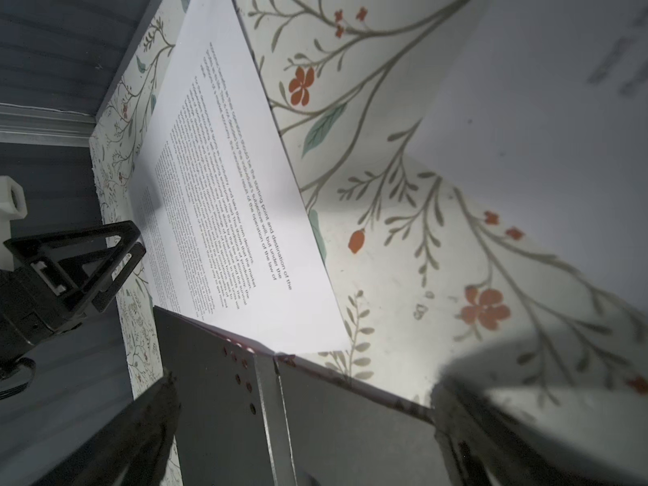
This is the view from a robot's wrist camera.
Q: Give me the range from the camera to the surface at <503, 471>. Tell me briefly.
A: Depth: 0.070 m.
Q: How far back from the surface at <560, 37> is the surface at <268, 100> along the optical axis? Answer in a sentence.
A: I'd say 0.069 m.
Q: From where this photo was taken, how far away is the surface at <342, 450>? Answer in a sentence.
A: I'd estimate 0.137 m.
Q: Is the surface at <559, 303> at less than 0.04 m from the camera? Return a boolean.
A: false
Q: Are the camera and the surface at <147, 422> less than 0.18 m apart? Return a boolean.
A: true
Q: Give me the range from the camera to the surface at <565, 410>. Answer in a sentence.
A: The surface at <565, 410> sits about 0.077 m away.
